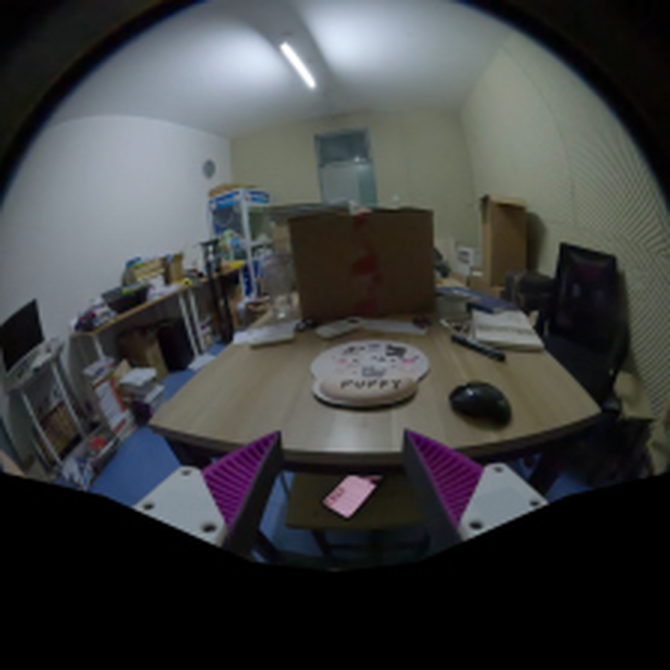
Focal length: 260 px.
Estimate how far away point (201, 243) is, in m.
2.369
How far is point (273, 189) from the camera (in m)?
3.737
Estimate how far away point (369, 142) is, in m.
3.196
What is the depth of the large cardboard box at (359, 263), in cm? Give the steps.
Actual span ~ 39.6 cm
Edges: (298, 267), (433, 260)
Span in pixels = sqrt((433 - 298)**2 + (267 - 260)**2) = 135 px
Distance from the camera = focal length * actual span / span in pixels = 260 * 39.6 / 135 = 76.3 cm
